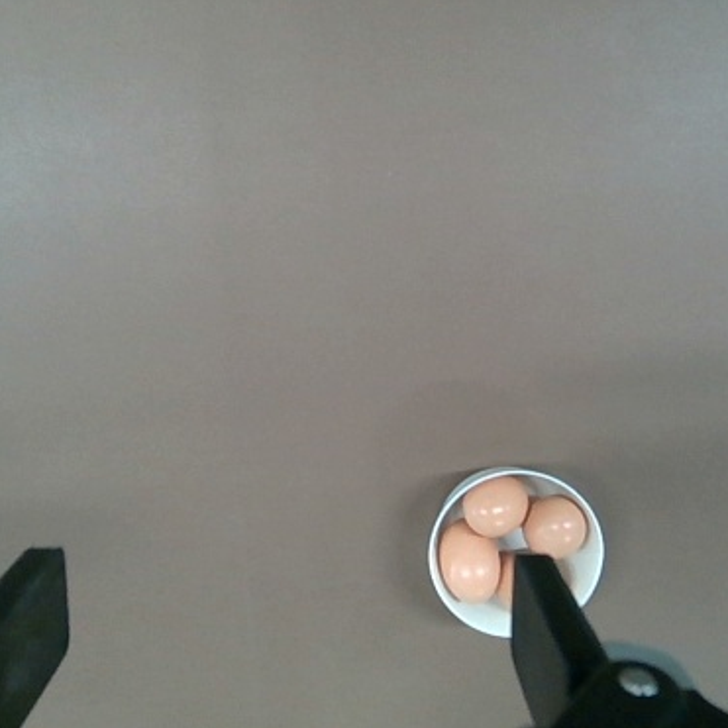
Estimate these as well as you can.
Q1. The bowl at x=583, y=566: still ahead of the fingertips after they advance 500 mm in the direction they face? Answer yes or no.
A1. No

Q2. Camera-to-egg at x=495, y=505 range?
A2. 506 mm

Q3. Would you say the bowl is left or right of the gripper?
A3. Right

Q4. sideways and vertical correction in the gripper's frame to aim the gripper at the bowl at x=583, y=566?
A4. Right: 176 mm, then down: 167 mm

